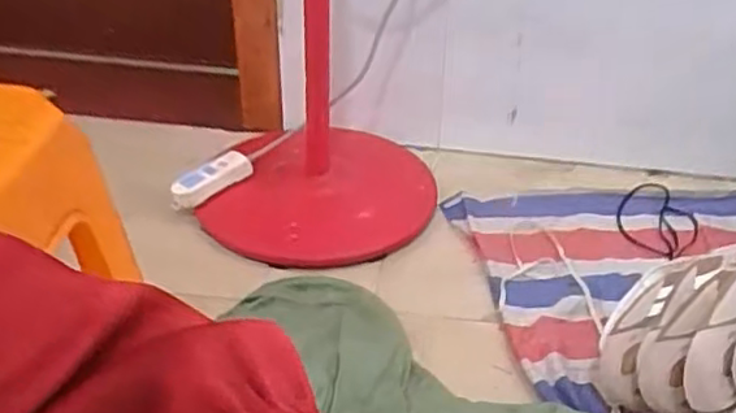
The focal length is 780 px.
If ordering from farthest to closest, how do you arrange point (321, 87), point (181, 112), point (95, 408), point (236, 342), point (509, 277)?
point (181, 112), point (321, 87), point (509, 277), point (236, 342), point (95, 408)

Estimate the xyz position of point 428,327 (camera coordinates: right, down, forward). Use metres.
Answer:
(0.093, 0.185, 1.188)

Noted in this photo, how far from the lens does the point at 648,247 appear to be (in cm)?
139.1

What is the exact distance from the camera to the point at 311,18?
4.625 feet

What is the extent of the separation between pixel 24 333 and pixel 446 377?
923mm

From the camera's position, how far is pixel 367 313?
3.814 ft

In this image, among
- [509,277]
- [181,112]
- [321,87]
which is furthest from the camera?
[181,112]

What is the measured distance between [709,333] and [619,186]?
73.6 cm

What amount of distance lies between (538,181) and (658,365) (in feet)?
2.73

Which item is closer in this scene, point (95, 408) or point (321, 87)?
point (95, 408)

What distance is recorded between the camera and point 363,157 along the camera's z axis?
1597mm

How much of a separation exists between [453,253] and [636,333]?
1.597 feet

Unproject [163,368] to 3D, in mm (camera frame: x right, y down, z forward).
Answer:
(-64, 51, 258)

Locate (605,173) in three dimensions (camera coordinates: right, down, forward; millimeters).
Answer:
(490, -69, 1569)

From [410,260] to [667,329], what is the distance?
58.2 centimetres

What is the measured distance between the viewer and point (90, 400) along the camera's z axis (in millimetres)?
247

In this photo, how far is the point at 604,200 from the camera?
4.755 feet

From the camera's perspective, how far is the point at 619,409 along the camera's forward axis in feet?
3.19

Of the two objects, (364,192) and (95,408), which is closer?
(95,408)

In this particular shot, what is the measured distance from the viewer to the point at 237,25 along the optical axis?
1.99m

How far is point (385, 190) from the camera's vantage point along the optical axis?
1.51 m

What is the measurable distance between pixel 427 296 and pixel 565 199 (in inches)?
14.33
